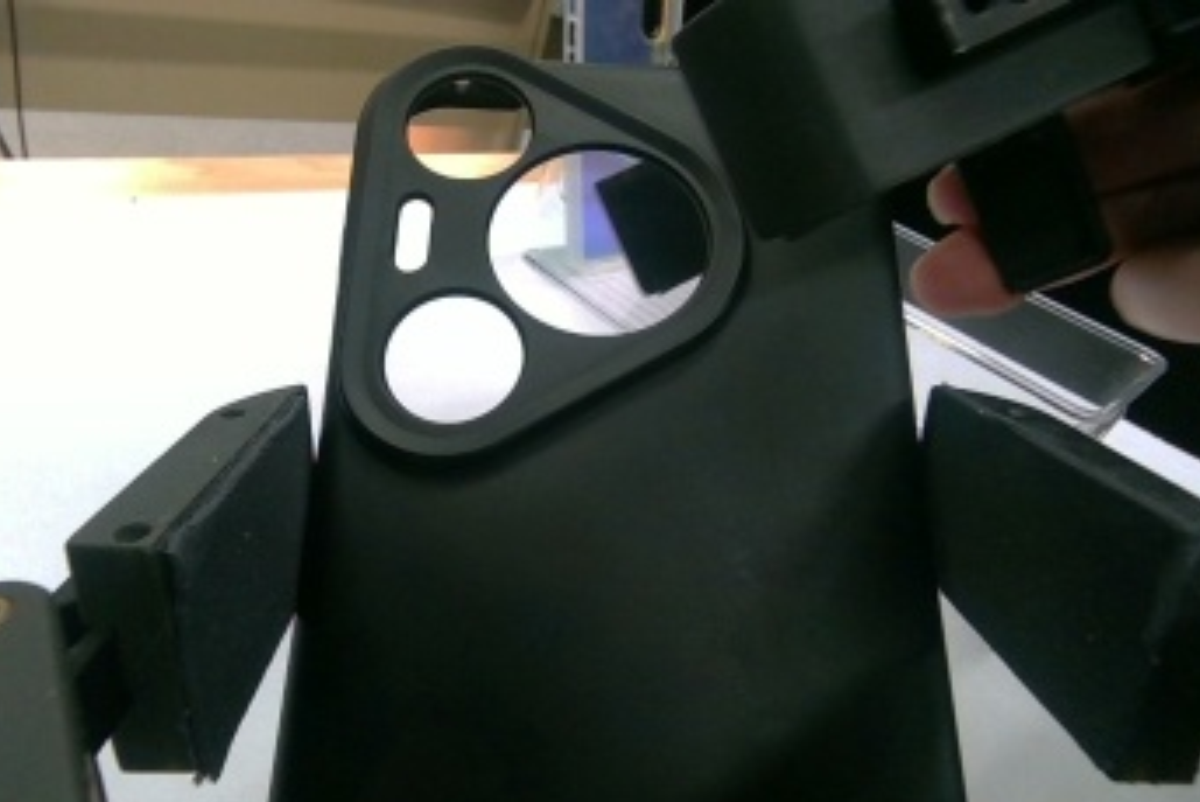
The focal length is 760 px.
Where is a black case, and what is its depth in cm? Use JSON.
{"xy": [620, 632], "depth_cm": 8.5}
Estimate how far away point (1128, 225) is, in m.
0.139
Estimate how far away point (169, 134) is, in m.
1.282
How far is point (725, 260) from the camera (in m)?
0.095
